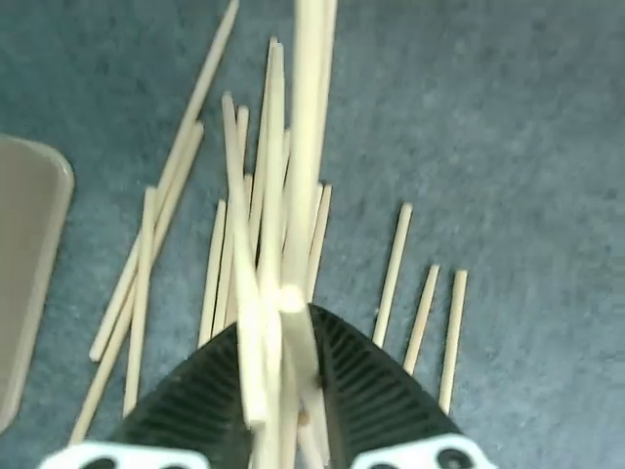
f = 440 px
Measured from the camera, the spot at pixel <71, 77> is 23 centimeters away.
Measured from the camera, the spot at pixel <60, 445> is 22 centimeters away.
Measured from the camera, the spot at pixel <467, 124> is 25 centimeters away.
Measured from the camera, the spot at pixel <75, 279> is 23 centimeters away.
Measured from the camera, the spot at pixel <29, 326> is 21 centimeters away.
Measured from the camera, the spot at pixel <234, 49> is 24 centimeters away.
